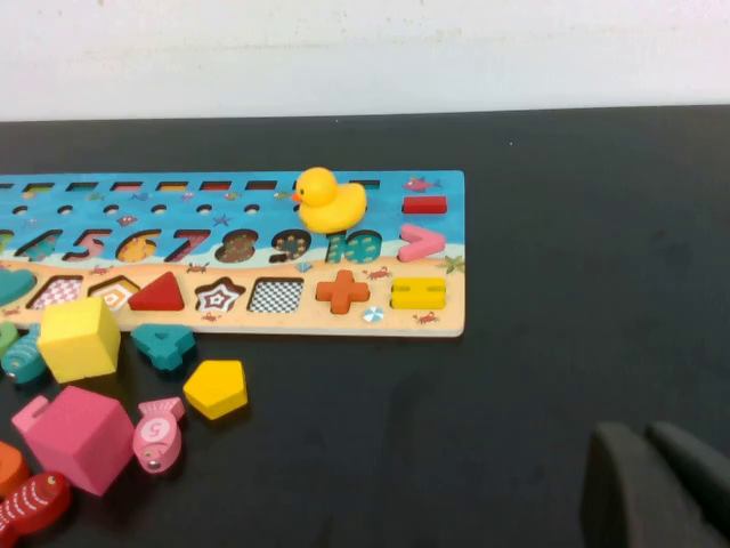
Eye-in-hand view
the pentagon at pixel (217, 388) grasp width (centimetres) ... 3.0
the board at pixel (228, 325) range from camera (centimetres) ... 39.4
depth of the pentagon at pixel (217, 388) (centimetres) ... 34.6
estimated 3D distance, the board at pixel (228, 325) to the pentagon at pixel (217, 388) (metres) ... 0.056
